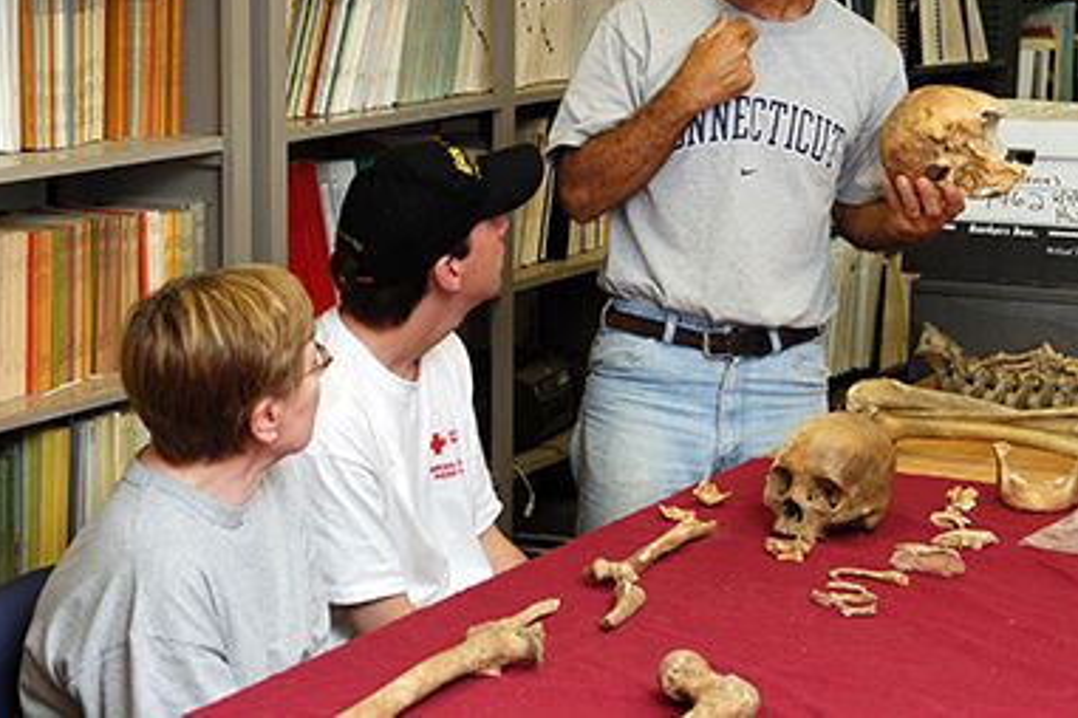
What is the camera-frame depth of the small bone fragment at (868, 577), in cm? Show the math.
Edges: (828, 571), (910, 579)
Actual span across the line of sight ≈ 8.8 cm
Span in pixels = √((910 − 828)² + (579 − 571)²) = 82 px
Focal length ≈ 2240 px
Depth = focal length × actual span ÷ span in pixels = 2240 × 8.8 ÷ 82 = 240.4 cm
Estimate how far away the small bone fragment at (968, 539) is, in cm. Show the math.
Edges: (932, 538), (999, 541)
Actual span across the line of sight ≈ 7.6 cm
Span in pixels = √((999 − 932)² + (541 − 538)²) = 67 px
Depth = focal length × actual span ÷ span in pixels = 2240 × 7.6 ÷ 67 = 254.1 cm
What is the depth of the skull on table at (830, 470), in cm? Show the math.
Edges: (814, 417), (814, 544)
Actual span across the line of sight ≈ 14.2 cm
Span in pixels = 544 − 417 = 127 px
Depth = focal length × actual span ÷ span in pixels = 2240 × 14.2 ÷ 127 = 250.5 cm
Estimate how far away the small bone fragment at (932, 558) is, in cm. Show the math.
Edges: (890, 555), (965, 563)
Actual span across the line of sight ≈ 8.2 cm
Span in pixels = √((965 − 890)² + (563 − 555)²) = 75 px
Depth = focal length × actual span ÷ span in pixels = 2240 × 8.2 ÷ 75 = 244.9 cm
